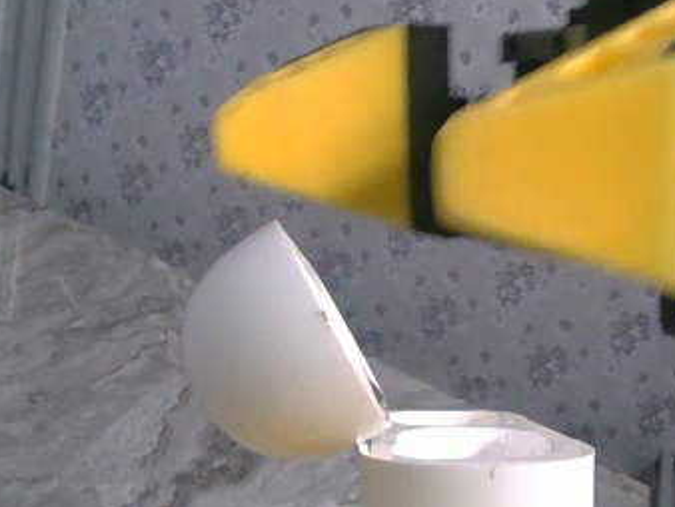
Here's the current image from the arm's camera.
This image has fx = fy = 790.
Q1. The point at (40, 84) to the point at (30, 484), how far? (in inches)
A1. 19.2

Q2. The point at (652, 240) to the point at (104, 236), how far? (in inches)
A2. 29.3

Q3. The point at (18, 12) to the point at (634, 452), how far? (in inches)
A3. 28.9

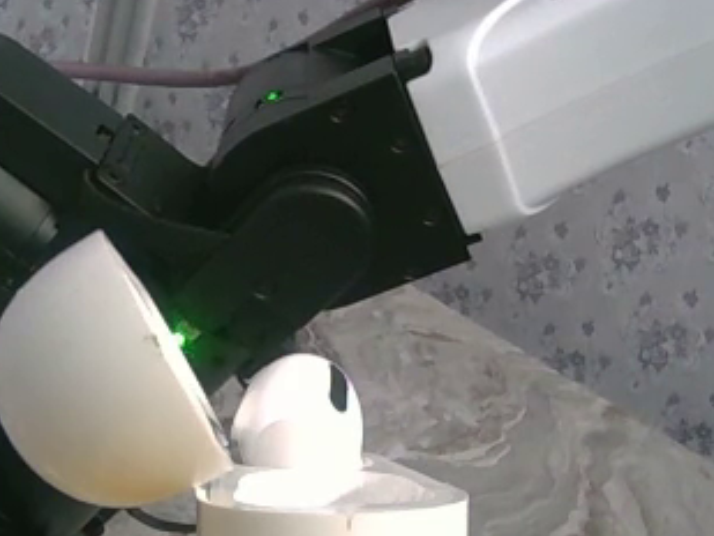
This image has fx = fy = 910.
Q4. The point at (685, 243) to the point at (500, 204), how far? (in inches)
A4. 20.5

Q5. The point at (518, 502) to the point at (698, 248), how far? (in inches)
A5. 10.9

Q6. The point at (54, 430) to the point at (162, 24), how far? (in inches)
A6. 29.9

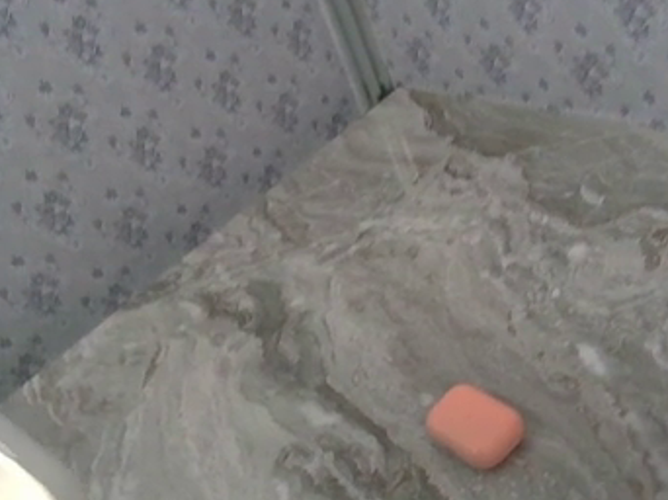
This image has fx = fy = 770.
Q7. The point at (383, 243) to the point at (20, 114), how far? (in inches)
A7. 14.5

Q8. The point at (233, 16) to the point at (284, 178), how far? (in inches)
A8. 7.4

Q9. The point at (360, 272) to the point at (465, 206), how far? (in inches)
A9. 4.5

